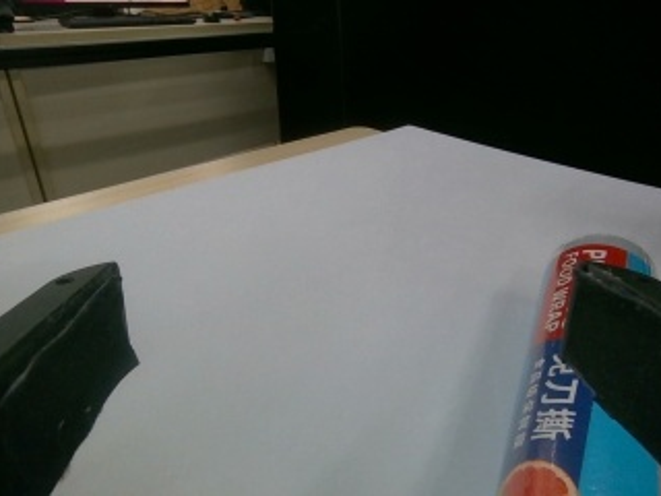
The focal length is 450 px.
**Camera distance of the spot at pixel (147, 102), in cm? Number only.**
146.5

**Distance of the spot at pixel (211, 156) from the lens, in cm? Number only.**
173.2

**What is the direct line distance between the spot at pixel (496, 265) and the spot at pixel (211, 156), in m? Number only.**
1.544

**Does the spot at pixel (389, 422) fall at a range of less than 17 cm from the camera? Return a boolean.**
False

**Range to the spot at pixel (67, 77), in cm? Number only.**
126.0

